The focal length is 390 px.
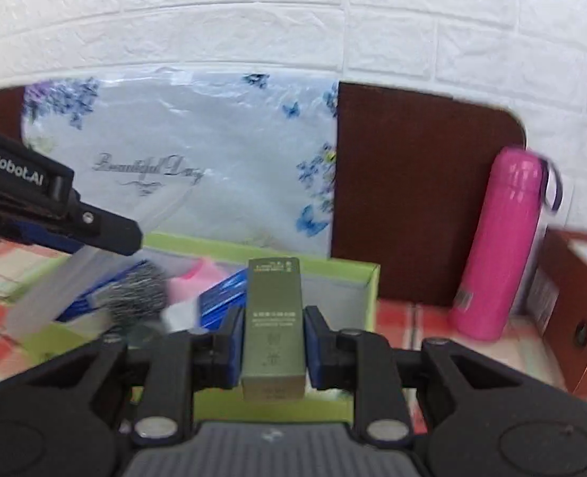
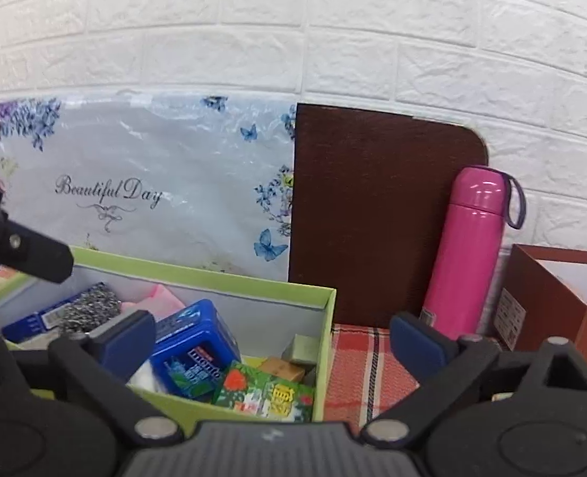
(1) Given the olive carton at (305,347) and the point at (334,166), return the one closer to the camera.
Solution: olive carton at (305,347)
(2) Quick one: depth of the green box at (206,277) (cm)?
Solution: 34.8
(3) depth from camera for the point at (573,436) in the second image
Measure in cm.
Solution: 4.7
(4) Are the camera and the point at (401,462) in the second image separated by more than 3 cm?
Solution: yes
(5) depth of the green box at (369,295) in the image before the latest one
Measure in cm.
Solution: 31.5
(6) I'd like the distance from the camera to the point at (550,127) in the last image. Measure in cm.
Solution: 38.2
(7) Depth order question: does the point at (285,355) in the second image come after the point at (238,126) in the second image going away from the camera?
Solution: no
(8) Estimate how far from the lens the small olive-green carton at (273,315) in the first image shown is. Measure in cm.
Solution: 13.0
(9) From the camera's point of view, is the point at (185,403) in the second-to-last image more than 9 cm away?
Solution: no
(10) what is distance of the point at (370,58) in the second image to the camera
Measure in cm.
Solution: 39.6
